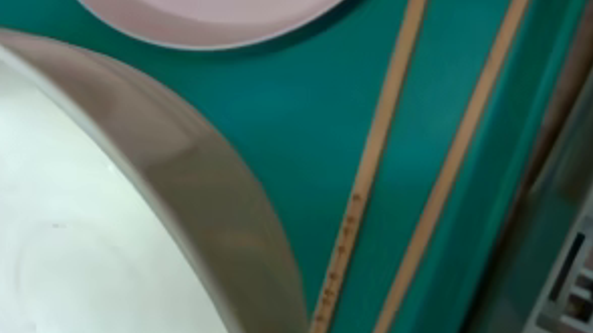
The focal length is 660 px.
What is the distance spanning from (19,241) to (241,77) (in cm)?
16.6

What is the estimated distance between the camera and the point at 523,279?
188mm

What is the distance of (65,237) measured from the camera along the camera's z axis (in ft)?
0.427

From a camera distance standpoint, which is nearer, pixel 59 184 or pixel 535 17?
pixel 59 184

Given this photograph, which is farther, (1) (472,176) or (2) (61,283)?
(1) (472,176)

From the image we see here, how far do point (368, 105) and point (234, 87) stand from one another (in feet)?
0.195

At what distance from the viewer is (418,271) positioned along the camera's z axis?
10.32 inches

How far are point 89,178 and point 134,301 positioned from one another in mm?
26

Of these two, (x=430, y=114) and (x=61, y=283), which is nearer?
(x=61, y=283)

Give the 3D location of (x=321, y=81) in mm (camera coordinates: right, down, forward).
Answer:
(11, -36, 276)

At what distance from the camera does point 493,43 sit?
0.842 ft

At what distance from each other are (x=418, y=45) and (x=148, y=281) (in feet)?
0.570

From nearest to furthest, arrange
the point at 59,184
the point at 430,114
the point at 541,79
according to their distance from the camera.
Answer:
the point at 59,184 → the point at 541,79 → the point at 430,114

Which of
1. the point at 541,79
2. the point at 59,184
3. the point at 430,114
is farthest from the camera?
the point at 430,114

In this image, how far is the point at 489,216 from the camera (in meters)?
0.246

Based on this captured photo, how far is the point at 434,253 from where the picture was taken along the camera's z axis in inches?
10.25

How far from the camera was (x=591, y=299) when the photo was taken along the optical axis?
23.3 cm

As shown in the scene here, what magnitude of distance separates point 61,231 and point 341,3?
17.8 centimetres

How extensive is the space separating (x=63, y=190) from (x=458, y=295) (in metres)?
0.168

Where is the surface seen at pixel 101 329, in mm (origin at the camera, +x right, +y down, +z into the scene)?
(-39, 33, 132)

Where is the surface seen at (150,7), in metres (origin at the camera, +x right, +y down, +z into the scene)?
(-0.066, -0.072, 0.292)

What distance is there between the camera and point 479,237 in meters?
0.248

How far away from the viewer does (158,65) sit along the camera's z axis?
0.297 metres
